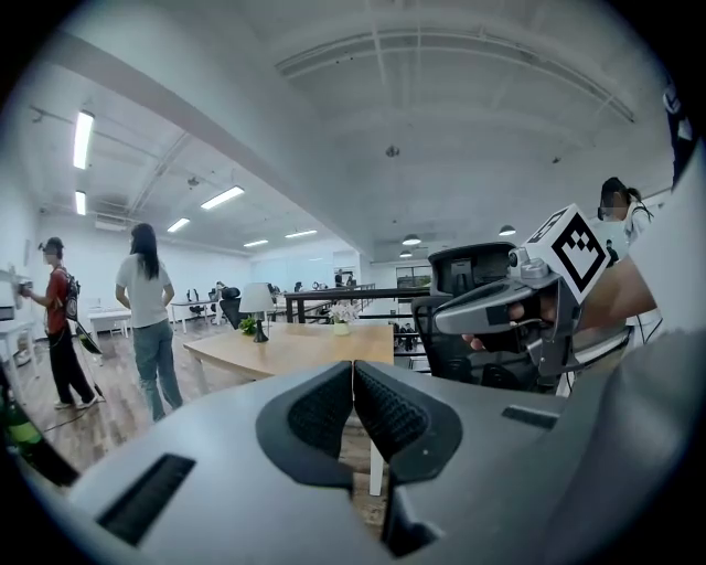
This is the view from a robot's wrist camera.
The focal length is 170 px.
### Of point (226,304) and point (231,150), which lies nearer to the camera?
point (231,150)

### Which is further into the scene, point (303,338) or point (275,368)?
point (303,338)

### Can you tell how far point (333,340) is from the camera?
1017 millimeters

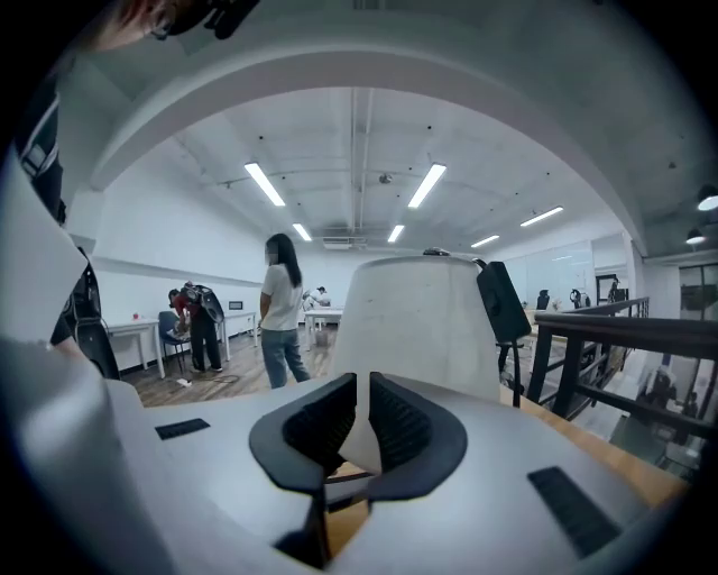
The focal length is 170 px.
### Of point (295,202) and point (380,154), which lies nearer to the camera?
point (380,154)

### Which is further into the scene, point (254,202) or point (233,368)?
point (254,202)

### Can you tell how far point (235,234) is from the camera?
3786 millimeters

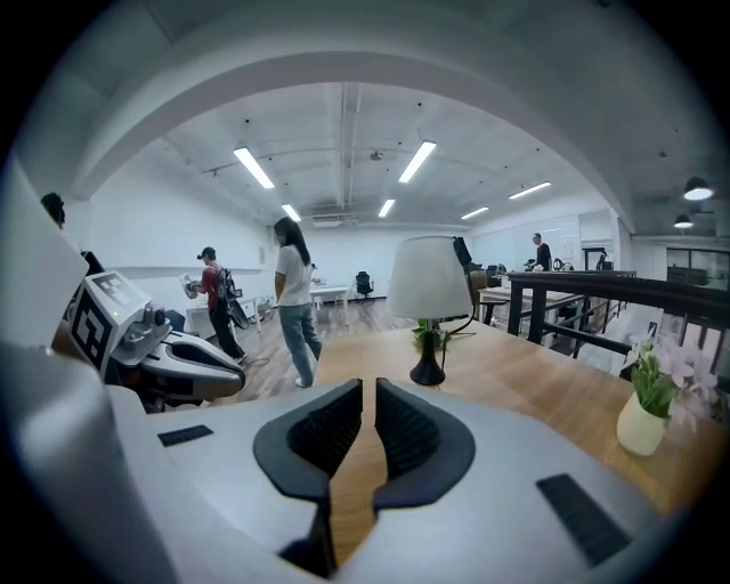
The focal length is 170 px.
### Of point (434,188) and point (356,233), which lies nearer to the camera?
point (434,188)

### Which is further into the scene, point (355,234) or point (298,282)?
point (355,234)

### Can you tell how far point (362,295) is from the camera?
6411 millimeters

